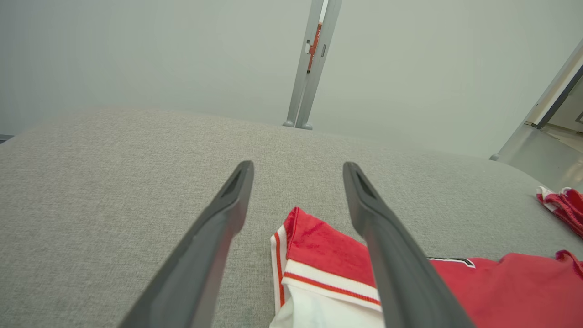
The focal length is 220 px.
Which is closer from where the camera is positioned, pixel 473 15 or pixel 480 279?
pixel 480 279

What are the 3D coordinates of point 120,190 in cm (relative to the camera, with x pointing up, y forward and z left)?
(-2.8, 23.0, 18.0)

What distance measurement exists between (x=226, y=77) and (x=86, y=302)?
0.647 meters

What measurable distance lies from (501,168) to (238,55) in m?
0.765

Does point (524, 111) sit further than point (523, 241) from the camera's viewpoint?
Yes

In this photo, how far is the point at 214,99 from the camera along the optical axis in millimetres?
714

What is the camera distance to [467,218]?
0.310 metres

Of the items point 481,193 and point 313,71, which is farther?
point 313,71

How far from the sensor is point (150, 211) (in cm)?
21.8

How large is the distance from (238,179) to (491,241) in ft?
1.163

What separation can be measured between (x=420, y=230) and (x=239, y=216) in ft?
0.869

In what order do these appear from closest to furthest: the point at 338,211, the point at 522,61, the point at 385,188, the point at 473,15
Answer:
the point at 338,211
the point at 385,188
the point at 473,15
the point at 522,61

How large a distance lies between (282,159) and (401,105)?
2.178ft

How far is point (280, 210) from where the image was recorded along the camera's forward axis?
0.825 ft

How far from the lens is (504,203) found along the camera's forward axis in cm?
37.3

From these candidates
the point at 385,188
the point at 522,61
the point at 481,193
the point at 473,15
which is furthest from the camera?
the point at 522,61

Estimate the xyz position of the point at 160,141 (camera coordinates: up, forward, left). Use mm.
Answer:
(32, 313, 185)

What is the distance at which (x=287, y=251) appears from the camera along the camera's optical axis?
0.183m

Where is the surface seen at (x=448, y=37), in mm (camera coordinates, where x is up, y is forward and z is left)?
(408, 680, -505)

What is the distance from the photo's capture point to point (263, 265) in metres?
0.199

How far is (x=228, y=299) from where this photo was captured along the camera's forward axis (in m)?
0.173

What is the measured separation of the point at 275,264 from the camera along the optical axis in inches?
7.85

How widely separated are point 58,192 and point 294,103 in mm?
644
